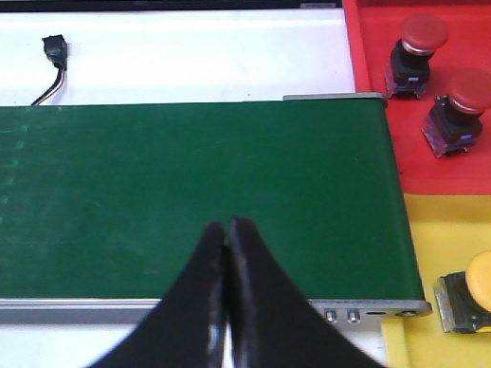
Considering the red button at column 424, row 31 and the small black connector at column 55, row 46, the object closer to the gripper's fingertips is the red button.
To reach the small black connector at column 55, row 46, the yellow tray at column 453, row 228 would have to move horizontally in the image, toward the left.
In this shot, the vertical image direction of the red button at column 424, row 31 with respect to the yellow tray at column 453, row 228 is up.
